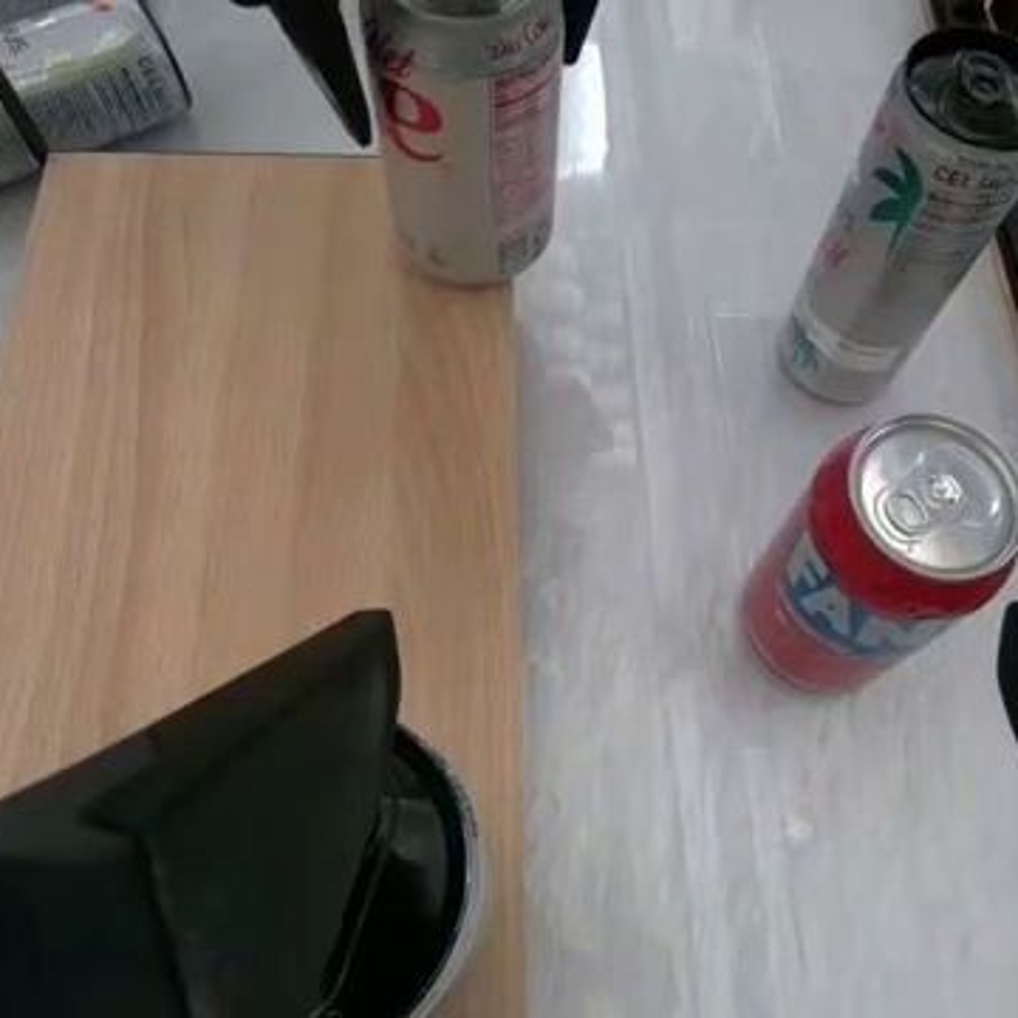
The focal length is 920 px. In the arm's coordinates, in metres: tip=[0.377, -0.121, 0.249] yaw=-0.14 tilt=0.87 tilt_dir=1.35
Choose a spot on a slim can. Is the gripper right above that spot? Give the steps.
Slim can: pixel (968, 117)
Spot straight below the gripper: (579, 898)
Offset right in the image ~ 0.109 m
Offset up in the image ~ 0.214 m
Image right, in the arm's axes = (cos(yaw), sin(yaw)) = (cos(-0.14), sin(-0.14)) = (0.990, -0.140)
Image up, in the arm's axes = (-sin(yaw), cos(yaw)) = (0.140, 0.990)
Move = offset right * image right + offset up * image up = 0.109 * (0.990, -0.140) + 0.214 * (0.140, 0.990) = (0.138, 0.197) m
New position = tip + move = (0.377, -0.121) + (0.138, 0.197) = (0.515, 0.076) m
Distance to move = sqrt(0.138**2 + 0.197**2) = 0.241 m
Lined up (within 0.02 m)? 0.241 >= 0.02, so no
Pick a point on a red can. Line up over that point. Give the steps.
Red can: pixel (892, 550)
Spot straight below the gripper: (579, 898)
Offset right in the image ~ 0.081 m
Offset up in the image ~ 0.080 m
Image right, in the arm's axes = (cos(yaw), sin(yaw)) = (cos(-0.14), sin(-0.14)) = (0.990, -0.140)
Image up, in the arm's axes = (-sin(yaw), cos(yaw)) = (0.140, 0.990)
Move = offset right * image right + offset up * image up = 0.081 * (0.990, -0.140) + 0.080 * (0.140, 0.990) = (0.091, 0.068) m
New position = tip + move = (0.377, -0.121) + (0.091, 0.068) = (0.468, -0.053) m
Distance to move = sqrt(0.091**2 + 0.068**2) = 0.114 m
Lined up before moving (within 0.02 m)? 0.114 >= 0.02, so no
